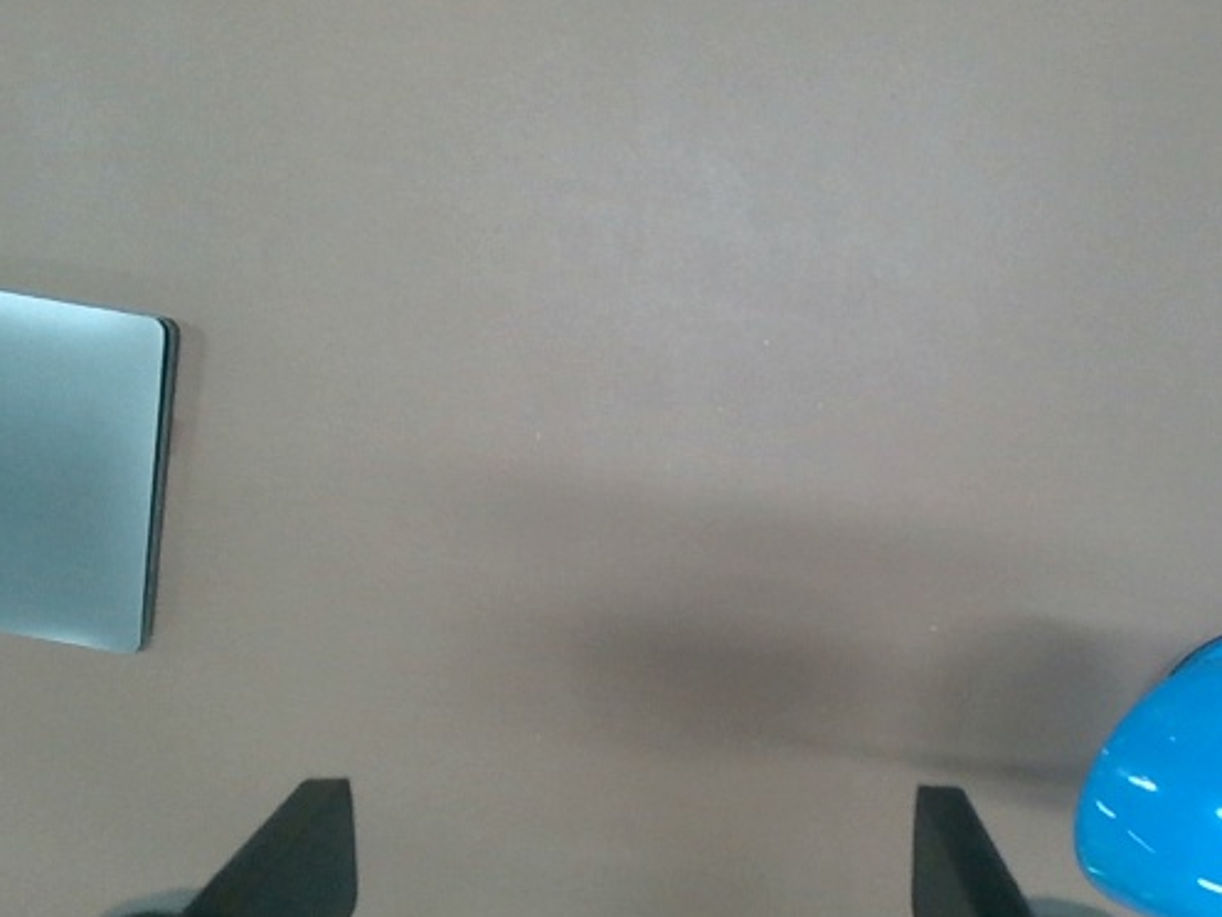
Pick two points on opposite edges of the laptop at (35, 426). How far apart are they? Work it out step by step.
Actual span ≈ 20.9 cm
Edges: (16, 631), (47, 300)
Span in pixels = √((47 − 16)² + (631 − 300)²) = 332 px
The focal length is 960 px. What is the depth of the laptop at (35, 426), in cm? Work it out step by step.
Distance = focal length × actual span / span in pixels = 960 × 20.9 / 332 = 60.4 cm
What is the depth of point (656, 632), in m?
0.589
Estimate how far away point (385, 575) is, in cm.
59.0
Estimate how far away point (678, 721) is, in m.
0.595
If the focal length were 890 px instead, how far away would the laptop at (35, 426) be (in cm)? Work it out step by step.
Distance = focal length × actual span / span in pixels = 890 × 20.9 / 332 = 56.0 cm
